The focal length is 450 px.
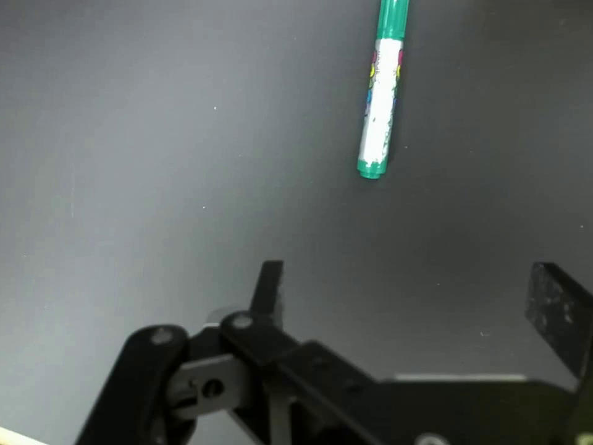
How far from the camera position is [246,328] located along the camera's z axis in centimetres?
11.3

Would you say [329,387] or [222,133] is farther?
[222,133]

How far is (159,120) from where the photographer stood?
30.9 centimetres

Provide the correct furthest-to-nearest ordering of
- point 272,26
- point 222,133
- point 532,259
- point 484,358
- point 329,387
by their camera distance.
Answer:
1. point 484,358
2. point 532,259
3. point 222,133
4. point 272,26
5. point 329,387

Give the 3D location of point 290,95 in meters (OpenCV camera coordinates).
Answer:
(-0.004, -0.084, 0.299)

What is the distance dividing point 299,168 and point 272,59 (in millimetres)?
73

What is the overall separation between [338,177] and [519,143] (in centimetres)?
12.7

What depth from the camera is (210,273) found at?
0.348 meters

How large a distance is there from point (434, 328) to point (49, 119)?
1.044ft

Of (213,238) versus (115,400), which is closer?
(115,400)

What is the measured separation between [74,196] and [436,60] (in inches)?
10.42

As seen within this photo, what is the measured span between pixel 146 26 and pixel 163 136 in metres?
0.069

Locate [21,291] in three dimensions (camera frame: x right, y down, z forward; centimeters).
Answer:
(-20.9, 5.3, 36.0)

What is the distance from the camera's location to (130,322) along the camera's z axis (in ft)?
1.201

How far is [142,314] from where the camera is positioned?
0.363 m

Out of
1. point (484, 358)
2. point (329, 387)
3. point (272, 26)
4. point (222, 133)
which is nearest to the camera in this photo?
point (329, 387)

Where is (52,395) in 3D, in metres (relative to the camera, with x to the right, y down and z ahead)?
(-0.204, 0.145, 0.394)

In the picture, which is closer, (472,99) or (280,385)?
(280,385)

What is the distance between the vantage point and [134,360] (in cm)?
10.1

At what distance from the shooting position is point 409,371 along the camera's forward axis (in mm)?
374

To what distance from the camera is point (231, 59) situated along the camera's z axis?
0.293m

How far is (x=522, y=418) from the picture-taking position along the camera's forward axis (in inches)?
3.27

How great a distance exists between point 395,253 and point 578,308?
0.698 ft
